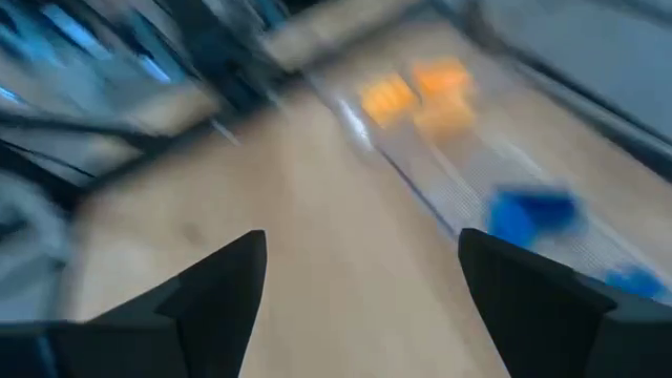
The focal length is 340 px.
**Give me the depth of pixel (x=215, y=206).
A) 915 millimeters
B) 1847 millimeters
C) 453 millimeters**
C

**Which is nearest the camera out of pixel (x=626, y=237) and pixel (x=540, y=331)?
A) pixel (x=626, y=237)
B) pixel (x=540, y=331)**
B

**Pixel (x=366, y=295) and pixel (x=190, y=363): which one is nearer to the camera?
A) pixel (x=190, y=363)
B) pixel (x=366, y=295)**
A

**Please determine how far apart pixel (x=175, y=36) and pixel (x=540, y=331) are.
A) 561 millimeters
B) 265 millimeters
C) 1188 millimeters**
A

